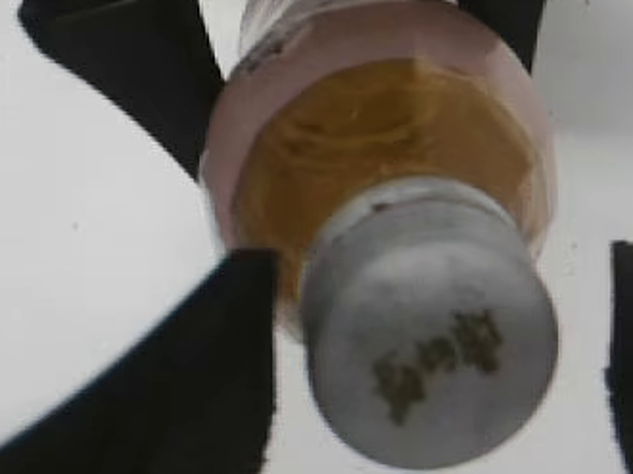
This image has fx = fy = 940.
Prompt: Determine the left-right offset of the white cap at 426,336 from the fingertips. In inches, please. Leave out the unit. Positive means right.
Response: -0.1

